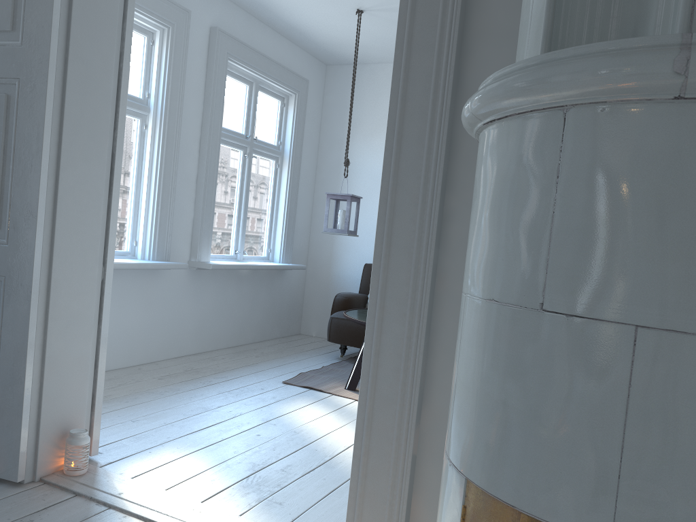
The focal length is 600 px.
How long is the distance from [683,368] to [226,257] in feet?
15.1

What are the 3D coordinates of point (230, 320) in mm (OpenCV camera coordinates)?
(-1022, 419, 5220)

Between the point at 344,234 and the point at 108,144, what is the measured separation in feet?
7.88

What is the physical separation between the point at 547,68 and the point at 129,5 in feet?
6.81

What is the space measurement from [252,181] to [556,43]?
456 cm

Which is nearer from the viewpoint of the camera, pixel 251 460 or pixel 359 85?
pixel 251 460

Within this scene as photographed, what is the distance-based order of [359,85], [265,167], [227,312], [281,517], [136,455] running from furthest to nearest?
[359,85] > [265,167] > [227,312] > [136,455] > [281,517]

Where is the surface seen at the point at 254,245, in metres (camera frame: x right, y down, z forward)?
(-0.86, -0.24, 5.57)

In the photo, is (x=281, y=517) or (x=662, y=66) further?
(x=281, y=517)

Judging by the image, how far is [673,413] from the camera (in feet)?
2.70

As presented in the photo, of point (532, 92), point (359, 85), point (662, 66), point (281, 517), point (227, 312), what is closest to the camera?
point (662, 66)

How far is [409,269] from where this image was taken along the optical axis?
1.60m

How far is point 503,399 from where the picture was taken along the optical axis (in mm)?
982

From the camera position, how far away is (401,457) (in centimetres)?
161

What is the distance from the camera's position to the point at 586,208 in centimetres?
89

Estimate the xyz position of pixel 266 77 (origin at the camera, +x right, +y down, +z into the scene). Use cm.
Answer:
(-70, -168, 522)

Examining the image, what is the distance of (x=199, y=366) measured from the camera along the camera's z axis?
445cm

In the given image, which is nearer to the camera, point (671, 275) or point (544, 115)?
point (671, 275)

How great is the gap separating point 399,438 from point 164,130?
3.26m

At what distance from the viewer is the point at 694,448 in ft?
2.68

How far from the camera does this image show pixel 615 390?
2.81 ft

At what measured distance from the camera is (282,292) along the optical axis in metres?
5.95

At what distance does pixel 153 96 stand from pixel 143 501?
2894 millimetres
